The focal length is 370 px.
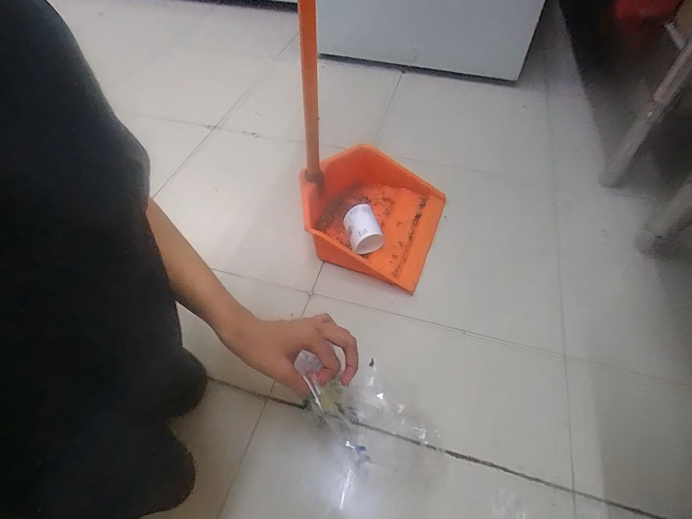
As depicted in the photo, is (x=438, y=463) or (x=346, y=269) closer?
(x=438, y=463)

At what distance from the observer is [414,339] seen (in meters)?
0.55

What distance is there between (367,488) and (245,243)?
41.0 cm

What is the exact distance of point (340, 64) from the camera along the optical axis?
1.09 m

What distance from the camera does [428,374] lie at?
0.52 meters

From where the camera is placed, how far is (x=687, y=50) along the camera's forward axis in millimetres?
584

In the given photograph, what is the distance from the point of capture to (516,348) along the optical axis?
1.726 feet

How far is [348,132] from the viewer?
4.394ft

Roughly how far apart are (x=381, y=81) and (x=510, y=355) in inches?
35.61

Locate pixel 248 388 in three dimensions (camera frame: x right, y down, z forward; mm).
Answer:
(-137, 181, 511)

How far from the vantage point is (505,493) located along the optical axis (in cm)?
43.3

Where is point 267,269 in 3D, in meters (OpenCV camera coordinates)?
(-0.135, 0.017, 0.629)

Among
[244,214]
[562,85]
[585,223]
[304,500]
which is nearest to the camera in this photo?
[304,500]

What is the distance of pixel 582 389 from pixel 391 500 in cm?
29.3

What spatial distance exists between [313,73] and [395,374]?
0.43 m

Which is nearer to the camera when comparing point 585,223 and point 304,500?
point 304,500

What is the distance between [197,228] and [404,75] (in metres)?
0.76

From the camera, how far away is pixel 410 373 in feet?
1.72

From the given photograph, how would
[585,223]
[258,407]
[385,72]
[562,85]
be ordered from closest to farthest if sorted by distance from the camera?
[258,407]
[585,223]
[562,85]
[385,72]

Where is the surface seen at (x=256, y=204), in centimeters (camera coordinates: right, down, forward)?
(-15.2, -9.4, 62.2)

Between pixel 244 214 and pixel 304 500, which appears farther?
pixel 244 214

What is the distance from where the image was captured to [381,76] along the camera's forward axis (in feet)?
3.58

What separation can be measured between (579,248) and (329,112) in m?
0.92
